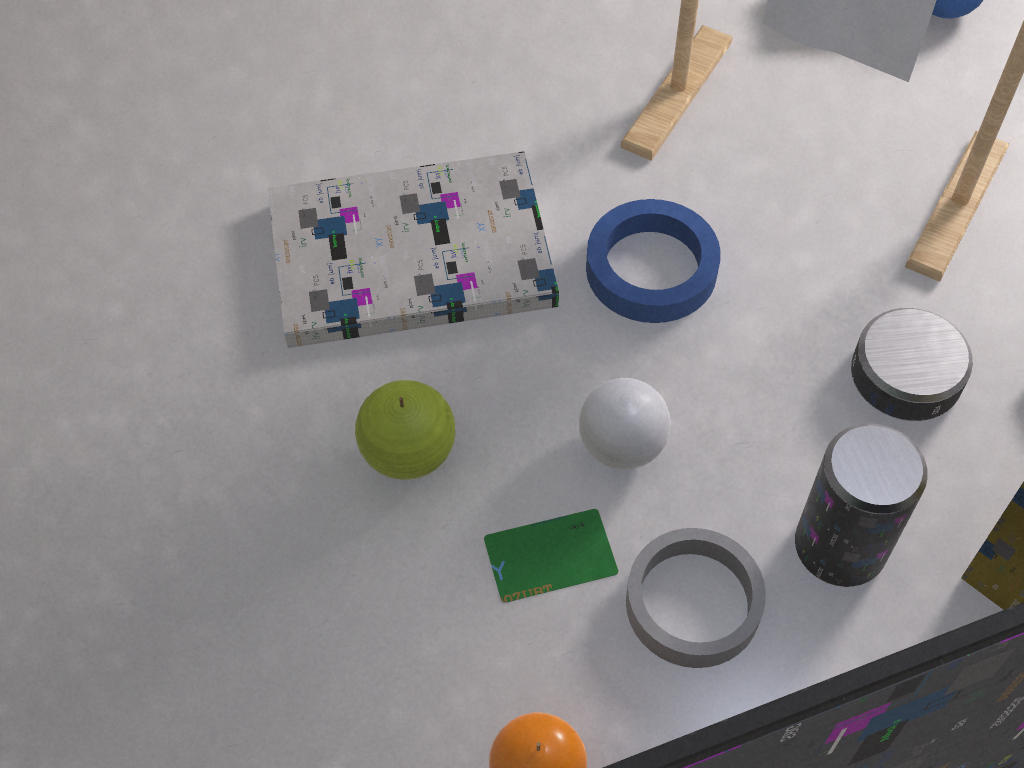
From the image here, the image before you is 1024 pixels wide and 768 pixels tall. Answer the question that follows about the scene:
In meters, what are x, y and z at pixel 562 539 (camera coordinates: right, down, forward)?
(0.036, 0.112, 0.999)

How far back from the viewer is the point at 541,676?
37.25 inches

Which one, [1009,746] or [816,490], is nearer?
[1009,746]

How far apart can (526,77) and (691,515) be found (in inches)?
17.72

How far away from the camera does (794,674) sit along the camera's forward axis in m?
0.946

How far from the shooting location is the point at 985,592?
97.1cm

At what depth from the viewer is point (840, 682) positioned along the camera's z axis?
48.2 cm

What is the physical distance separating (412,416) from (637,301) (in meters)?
0.214

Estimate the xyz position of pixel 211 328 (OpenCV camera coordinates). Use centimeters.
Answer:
(-23.7, -4.4, 109.9)

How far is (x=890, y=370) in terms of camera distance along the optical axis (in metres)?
1.033

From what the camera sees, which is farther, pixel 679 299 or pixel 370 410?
pixel 679 299

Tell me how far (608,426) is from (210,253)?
37.7 cm

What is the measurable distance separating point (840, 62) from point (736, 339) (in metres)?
0.320

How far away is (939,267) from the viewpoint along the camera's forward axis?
3.647 ft

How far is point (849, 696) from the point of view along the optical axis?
0.481 metres

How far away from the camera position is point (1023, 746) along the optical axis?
2.309ft

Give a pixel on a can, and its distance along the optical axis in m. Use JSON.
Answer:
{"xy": [860, 503], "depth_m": 0.880}

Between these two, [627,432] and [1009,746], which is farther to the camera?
[627,432]
